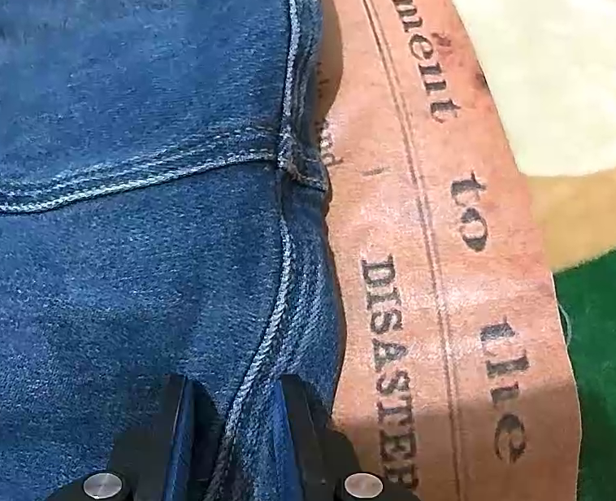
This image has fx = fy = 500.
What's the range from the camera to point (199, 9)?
I'd say 156 mm.

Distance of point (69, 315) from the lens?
I'd estimate 113 mm.

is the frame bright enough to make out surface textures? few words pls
Yes, well lit and textures visible

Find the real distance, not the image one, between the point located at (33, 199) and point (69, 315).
Close to 41 mm.

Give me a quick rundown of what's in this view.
Blue denim with pale stitched seams fills the left side, next to a tan-pink sheet printed with dark lettering, including "to the" and "DISASTER". Green, cream and tan areas show at the right edge. Two dark gripper fingers with blue inner faces reach in from the bottom.

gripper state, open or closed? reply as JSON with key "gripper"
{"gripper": "open"}

